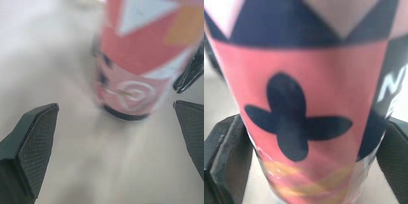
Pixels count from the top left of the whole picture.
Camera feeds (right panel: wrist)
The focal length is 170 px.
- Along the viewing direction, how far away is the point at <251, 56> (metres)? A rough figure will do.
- approximately 0.04 metres
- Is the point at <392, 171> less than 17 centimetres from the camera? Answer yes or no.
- yes
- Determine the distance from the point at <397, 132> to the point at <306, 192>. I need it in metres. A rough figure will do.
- approximately 0.04 metres
